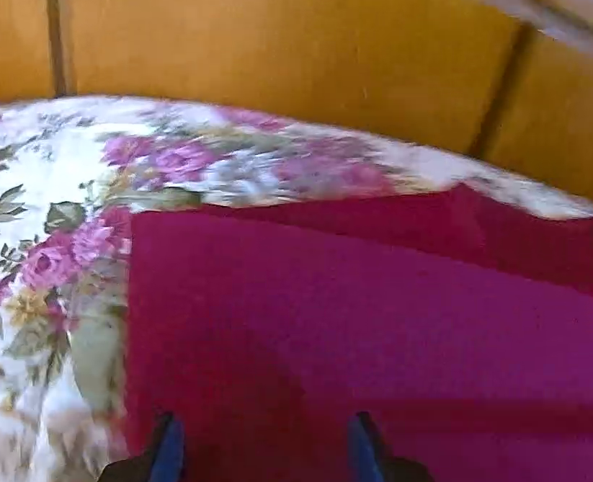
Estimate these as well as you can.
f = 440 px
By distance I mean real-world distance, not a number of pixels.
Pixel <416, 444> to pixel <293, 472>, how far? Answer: around 41 millimeters
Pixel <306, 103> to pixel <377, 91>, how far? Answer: around 62 millimeters
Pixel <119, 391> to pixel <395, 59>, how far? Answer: around 321 millimeters
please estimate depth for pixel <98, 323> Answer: around 159 millimeters
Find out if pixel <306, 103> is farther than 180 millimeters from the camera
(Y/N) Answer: Y
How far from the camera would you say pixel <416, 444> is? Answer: around 127 millimeters
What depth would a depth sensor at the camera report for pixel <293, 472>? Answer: around 115 millimeters
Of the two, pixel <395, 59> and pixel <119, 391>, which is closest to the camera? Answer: pixel <119, 391>
